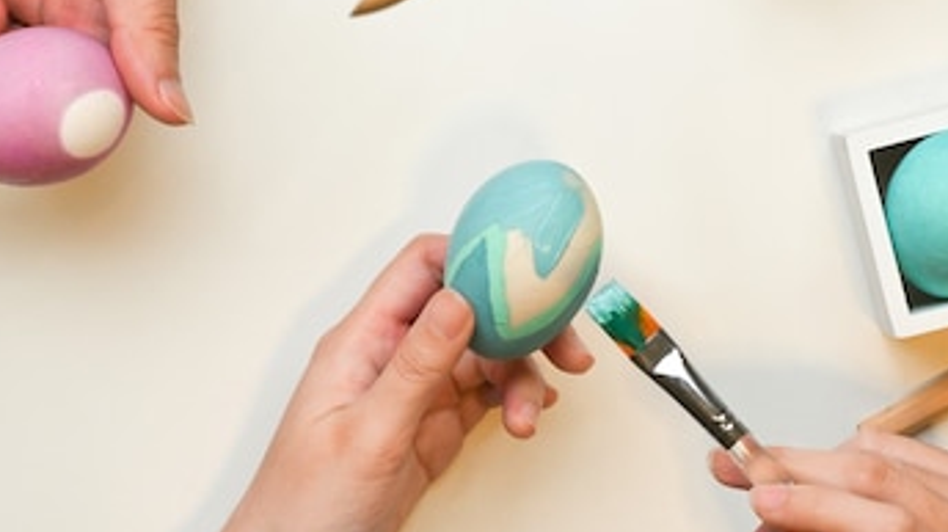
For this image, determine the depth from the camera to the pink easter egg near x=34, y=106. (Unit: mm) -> 729 mm
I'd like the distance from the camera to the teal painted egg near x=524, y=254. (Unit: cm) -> 70.4 cm
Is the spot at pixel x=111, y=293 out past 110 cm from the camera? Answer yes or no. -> no
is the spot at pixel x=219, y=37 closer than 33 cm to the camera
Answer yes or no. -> no
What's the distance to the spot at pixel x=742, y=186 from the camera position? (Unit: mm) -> 802 mm
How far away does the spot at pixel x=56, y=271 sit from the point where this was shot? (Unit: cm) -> 79.6 cm
